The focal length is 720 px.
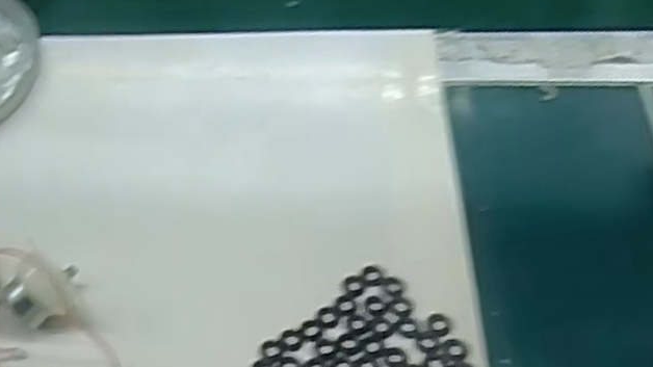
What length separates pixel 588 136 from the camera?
1.337 feet

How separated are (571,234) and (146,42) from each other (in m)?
0.252

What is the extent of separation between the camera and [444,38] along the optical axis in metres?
0.441

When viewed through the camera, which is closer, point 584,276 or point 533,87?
point 584,276

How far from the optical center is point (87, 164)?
1.223 feet

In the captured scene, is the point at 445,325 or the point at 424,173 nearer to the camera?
the point at 445,325

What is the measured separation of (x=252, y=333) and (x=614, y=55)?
25.4 centimetres

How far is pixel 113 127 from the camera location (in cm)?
39.1

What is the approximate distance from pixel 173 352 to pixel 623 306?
0.646 ft

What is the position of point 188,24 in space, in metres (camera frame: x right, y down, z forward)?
(-0.204, -0.233, 1.053)

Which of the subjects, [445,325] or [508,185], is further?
[508,185]

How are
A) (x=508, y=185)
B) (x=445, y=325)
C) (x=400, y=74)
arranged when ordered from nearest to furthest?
(x=445, y=325)
(x=508, y=185)
(x=400, y=74)

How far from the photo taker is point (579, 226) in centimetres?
37.6

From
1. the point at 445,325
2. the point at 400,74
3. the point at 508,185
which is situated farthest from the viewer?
the point at 400,74

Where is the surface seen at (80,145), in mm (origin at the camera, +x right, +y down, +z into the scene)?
(-135, -22, 379)

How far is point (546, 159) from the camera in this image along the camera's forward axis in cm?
39.7

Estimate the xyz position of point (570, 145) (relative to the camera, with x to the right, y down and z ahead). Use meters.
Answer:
(0.115, -0.018, 0.403)

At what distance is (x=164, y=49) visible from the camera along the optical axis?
42.9 cm

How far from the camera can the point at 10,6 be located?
427 mm

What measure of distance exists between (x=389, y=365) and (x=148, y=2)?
0.822 meters

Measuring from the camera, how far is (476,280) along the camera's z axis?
1.143 feet

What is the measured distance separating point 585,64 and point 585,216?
0.098m

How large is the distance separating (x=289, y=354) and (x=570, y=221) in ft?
0.492
